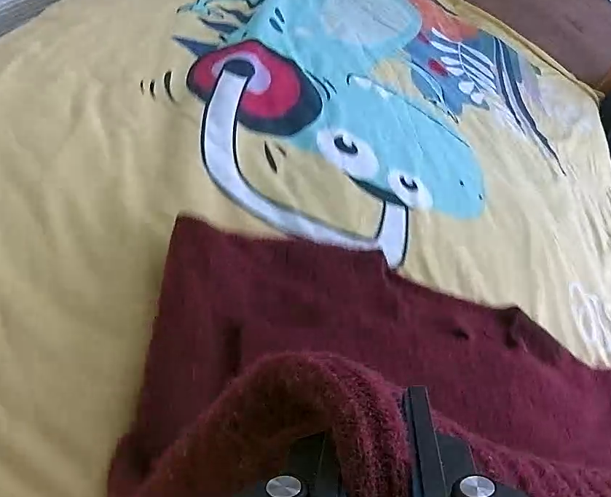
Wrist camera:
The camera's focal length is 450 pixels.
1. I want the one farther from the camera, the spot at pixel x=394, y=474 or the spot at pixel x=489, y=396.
spot at pixel x=489, y=396
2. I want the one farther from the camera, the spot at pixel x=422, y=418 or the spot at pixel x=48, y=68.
spot at pixel x=48, y=68
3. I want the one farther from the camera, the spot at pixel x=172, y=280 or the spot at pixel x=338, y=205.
spot at pixel x=338, y=205
